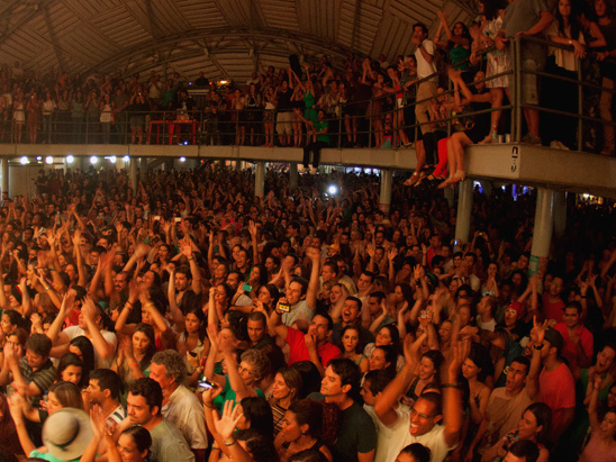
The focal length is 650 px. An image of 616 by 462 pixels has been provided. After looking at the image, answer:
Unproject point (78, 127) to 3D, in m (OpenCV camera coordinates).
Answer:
(-5.98, -2.69, 16.69)

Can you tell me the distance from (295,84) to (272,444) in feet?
33.7

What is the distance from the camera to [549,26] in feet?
17.4

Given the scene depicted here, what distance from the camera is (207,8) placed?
19364mm

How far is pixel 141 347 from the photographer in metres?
3.84

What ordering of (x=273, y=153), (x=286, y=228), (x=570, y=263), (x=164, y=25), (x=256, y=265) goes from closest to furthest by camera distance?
(x=256, y=265), (x=570, y=263), (x=286, y=228), (x=273, y=153), (x=164, y=25)

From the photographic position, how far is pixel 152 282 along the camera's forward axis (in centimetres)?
541

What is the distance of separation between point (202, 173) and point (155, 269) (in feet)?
46.6

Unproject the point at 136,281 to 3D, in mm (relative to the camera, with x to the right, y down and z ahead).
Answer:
(-1453, 428, 5426)

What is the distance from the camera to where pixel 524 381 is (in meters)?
3.68

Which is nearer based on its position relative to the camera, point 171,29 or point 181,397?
point 181,397

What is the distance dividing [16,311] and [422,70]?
477 centimetres

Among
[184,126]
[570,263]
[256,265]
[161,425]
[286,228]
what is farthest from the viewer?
[184,126]

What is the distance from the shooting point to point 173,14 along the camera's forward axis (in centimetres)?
1968

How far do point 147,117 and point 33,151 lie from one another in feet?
9.62

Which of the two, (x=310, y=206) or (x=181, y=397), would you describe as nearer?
(x=181, y=397)

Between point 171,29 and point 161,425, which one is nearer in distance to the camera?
point 161,425

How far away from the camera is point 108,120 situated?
53.8 feet

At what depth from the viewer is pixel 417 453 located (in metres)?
2.70

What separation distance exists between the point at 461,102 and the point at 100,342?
375cm

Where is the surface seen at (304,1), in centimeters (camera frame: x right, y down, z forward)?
(-13, -613, 1763)

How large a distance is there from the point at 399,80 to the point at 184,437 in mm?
6670

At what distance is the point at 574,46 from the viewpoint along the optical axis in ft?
17.5
